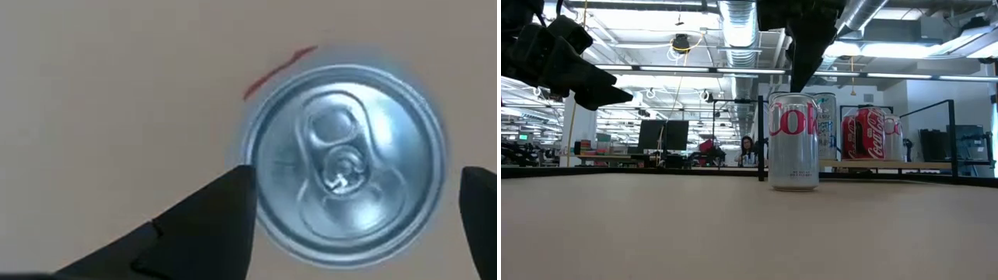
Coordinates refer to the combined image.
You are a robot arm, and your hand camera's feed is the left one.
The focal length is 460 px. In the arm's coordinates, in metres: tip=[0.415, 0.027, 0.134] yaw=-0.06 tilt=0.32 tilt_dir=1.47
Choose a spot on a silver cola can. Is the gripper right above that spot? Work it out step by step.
Silver cola can: pixel (346, 165)
Spot straight below the gripper: (357, 177)
Error right in the picture ≈ -0.003 m
Error up in the picture ≈ 0.003 m
Picture right, in the arm's axes = (cos(yaw), sin(yaw)) = (cos(-0.06), sin(-0.06)) = (0.998, -0.060)
Picture up, in the arm's axes = (-sin(yaw), cos(yaw)) = (0.060, 0.998)
Move = error right × picture right + error up × picture up = -0.003 × (0.998, -0.060) + 0.003 × (0.060, 0.998) = (-0.003, 0.003) m
New position = tip + move = (0.415, 0.027) + (-0.003, 0.003) = (0.412, 0.030) m
Distance to move = √((-0.003)² + 0.003²) = 0.004 m
Lined up (within 0.02 m)? 0.004 < 0.02, so yes
